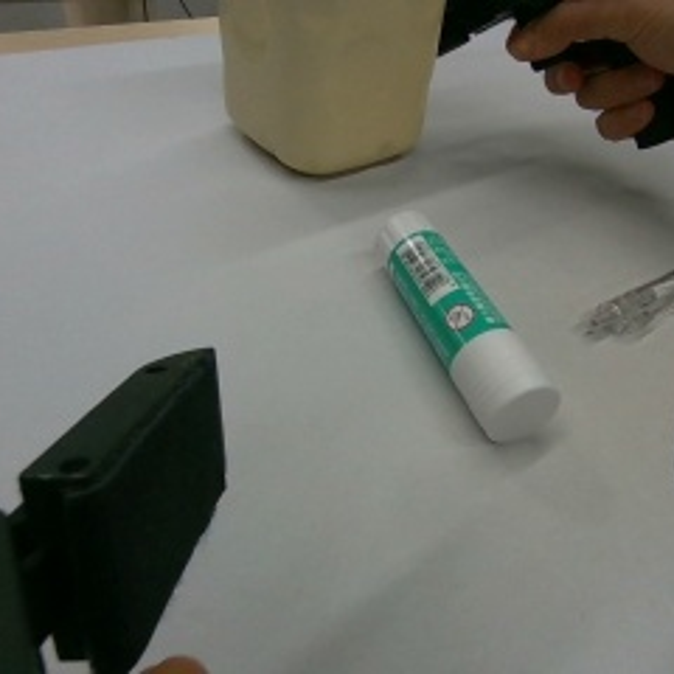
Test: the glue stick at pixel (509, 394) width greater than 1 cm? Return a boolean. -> True
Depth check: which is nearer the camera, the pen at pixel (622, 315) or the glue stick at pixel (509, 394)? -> The glue stick
